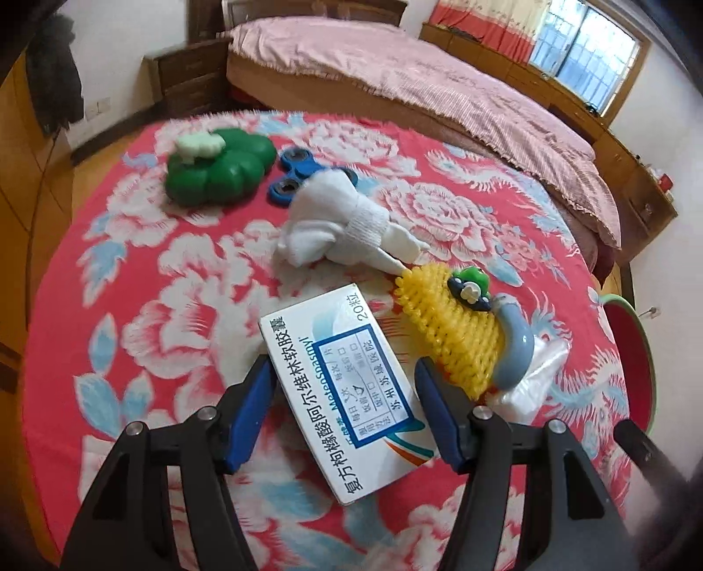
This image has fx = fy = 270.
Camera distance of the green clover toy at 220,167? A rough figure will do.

161 mm, roughly.

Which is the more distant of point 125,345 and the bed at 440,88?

The bed at 440,88.

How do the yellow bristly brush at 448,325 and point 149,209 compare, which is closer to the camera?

The yellow bristly brush at 448,325 is the nearer one.

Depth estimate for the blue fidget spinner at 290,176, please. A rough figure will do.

193 mm, roughly.

